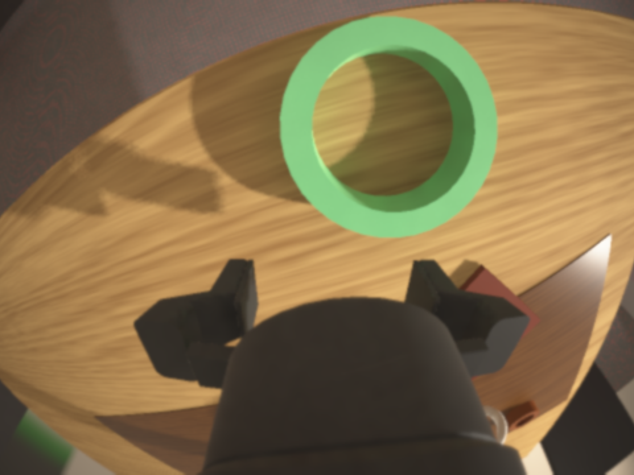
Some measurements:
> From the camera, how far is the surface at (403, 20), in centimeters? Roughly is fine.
9 cm.
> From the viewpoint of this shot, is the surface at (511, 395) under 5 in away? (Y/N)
N.
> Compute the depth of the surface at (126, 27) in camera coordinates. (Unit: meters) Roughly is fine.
0.71 m.
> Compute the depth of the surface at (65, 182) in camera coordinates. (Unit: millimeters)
143 mm.
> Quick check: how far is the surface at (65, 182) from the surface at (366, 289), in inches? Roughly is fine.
9 in.
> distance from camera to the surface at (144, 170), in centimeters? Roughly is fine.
14 cm.
